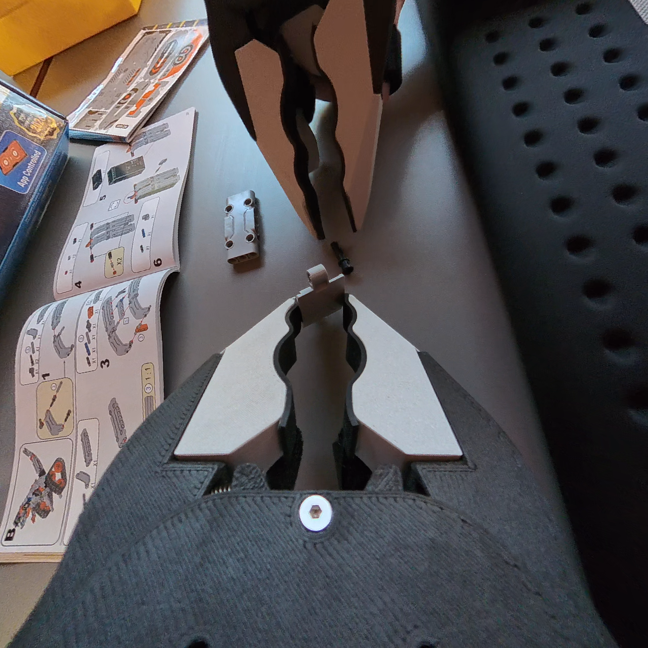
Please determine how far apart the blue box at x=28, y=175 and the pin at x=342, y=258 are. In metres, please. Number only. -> 0.300
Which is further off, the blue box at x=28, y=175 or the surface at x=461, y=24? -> blue box at x=28, y=175
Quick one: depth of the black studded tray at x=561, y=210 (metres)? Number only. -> 0.128
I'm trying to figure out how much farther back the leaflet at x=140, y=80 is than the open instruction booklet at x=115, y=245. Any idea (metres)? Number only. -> 0.087
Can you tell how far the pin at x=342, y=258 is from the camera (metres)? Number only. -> 0.167
